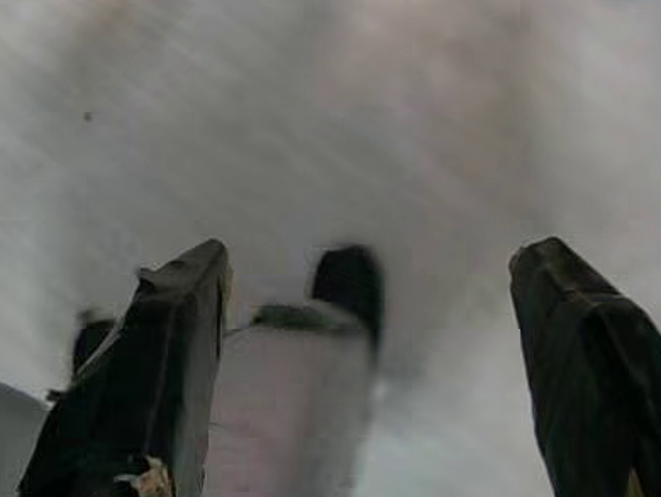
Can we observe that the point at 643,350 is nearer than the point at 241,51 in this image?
Yes

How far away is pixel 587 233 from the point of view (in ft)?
2.028

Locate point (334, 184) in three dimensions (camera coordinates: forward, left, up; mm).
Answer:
(614, -3, 59)

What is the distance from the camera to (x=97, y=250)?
62.2 cm

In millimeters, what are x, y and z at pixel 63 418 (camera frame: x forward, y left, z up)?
(69, 27, -17)

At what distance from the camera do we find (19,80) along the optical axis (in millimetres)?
608

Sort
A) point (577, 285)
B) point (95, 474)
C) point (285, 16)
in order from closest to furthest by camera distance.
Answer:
point (95, 474)
point (577, 285)
point (285, 16)

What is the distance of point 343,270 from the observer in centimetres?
61.1

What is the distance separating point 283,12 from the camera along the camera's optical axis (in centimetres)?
60.0

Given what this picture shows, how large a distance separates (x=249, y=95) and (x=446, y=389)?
1.040 feet

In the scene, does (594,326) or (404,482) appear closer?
(594,326)

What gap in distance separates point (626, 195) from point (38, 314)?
54.0cm

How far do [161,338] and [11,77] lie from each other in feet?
2.040

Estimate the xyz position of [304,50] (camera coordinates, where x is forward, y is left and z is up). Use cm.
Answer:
(60.4, 2.4, 17.9)

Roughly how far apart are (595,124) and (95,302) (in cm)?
47.7

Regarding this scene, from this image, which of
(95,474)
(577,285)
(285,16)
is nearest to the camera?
(95,474)

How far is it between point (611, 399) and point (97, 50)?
615 mm

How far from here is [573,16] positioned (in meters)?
0.597

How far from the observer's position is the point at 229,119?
611 millimetres

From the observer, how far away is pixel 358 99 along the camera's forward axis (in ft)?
1.988

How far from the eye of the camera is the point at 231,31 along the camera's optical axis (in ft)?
1.977

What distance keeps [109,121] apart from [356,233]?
247 millimetres
